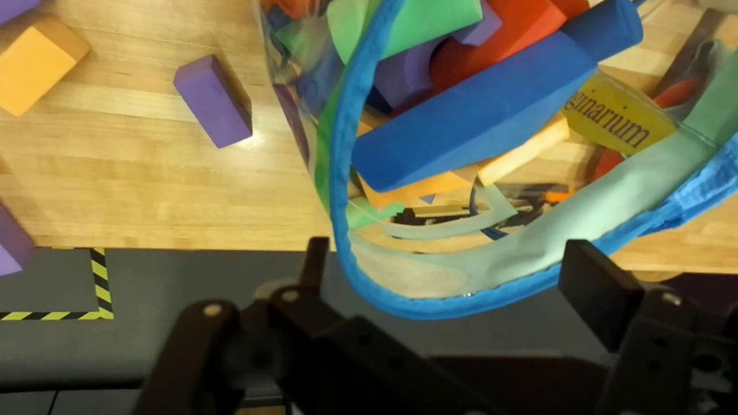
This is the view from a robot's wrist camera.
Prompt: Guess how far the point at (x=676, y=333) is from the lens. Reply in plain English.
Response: The estimated depth of the point at (x=676, y=333) from the camera is 9.3cm.

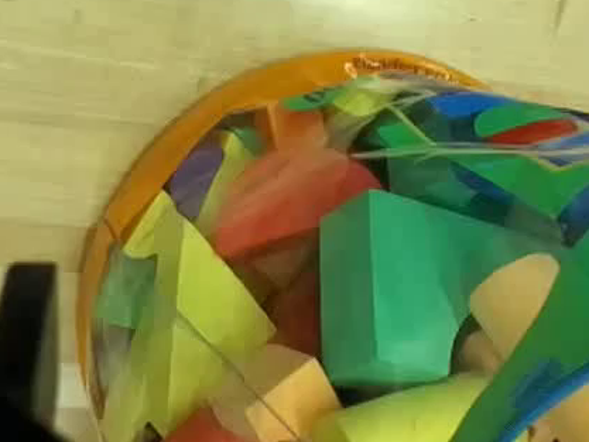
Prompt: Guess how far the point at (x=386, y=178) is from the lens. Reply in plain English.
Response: The estimated depth of the point at (x=386, y=178) from the camera is 44.3cm.

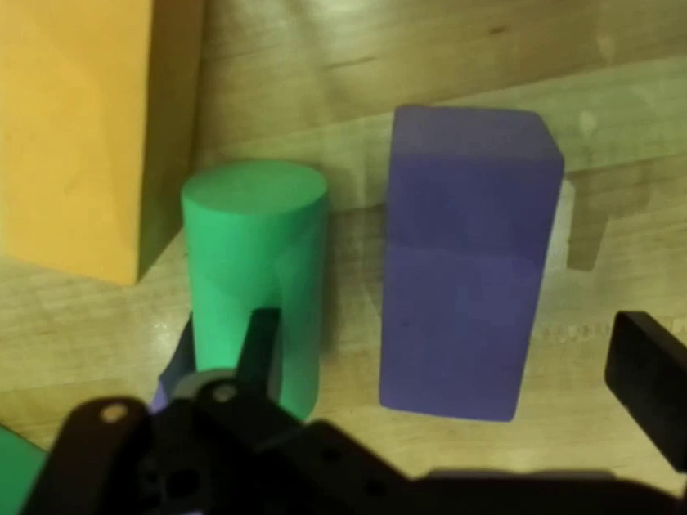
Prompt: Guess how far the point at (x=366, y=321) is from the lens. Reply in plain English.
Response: The estimated depth of the point at (x=366, y=321) from the camera is 19.7cm.

